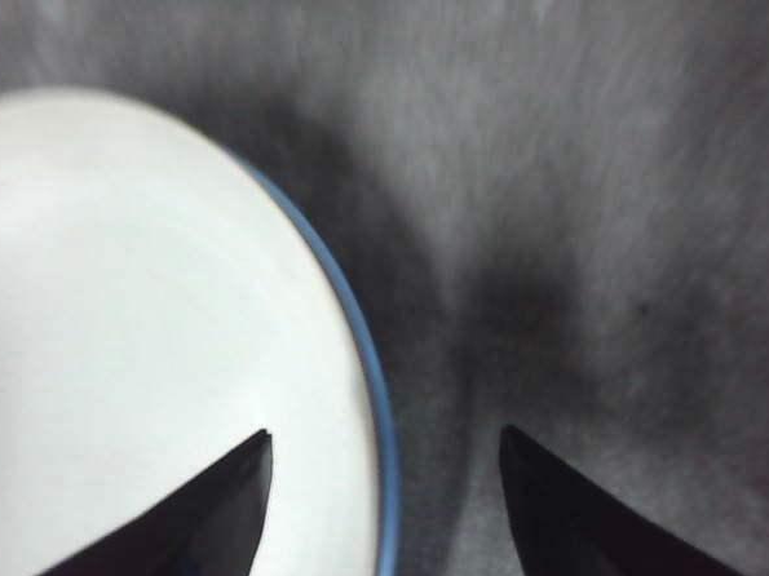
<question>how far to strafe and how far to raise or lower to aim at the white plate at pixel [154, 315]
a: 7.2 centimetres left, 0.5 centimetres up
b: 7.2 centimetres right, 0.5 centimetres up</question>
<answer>a: 7.2 centimetres left, 0.5 centimetres up</answer>
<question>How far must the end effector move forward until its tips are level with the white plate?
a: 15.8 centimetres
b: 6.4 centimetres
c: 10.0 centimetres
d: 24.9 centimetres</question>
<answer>b: 6.4 centimetres</answer>
